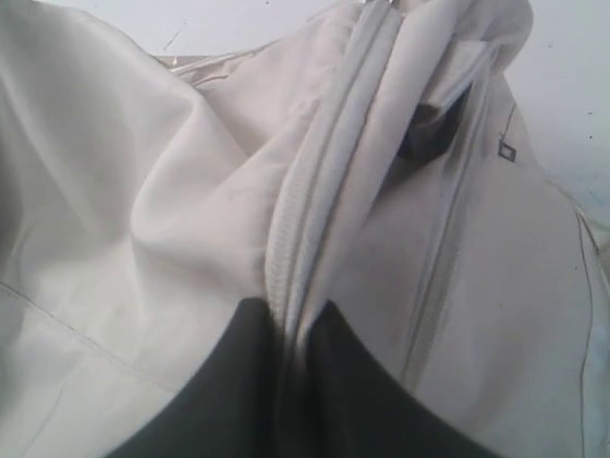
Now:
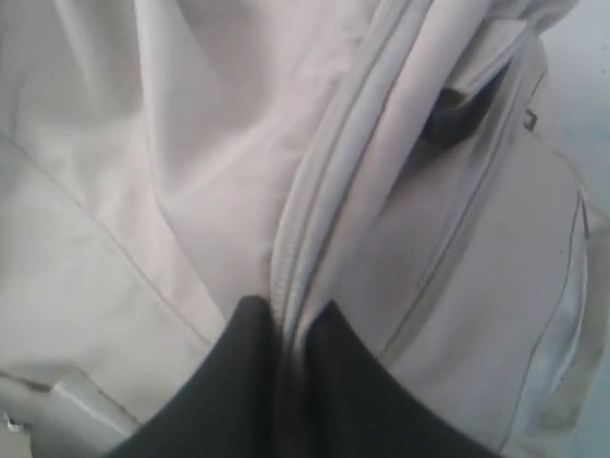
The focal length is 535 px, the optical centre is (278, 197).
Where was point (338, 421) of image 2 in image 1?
on the gripper
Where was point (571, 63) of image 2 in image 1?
[561, 135]
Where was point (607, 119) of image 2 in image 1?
[601, 187]
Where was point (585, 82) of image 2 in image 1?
[576, 152]
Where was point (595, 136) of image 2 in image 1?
[591, 205]
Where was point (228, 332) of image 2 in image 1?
on the gripper
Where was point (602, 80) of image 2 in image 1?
[593, 150]
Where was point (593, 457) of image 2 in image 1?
out of view
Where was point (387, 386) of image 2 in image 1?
on the gripper
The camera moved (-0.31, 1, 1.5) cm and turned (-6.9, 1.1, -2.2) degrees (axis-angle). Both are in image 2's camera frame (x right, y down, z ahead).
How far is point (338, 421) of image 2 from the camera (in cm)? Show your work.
Same point in image 1: it moves with the camera, so can't triangulate
Depth by eye ≈ 7.4 cm
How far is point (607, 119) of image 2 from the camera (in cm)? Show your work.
Same point in image 1: (601, 187)
Lens distortion: small
Without the rotation = (601, 187) rotated by (6.9, -1.1, 2.2) degrees = (591, 135)
Disparity in x = 591 - 607 = -16 px
Pixels from centre = 591 - 278 = 313 px
Depth = (focal length × move right - pixels from centre × move ahead) / disparity = (535 × (-0.31) - 313 × 1.5) / (-16) = (-165.85 - 469.5) / (-16) = -635.35 / (-16) = 39.7 cm
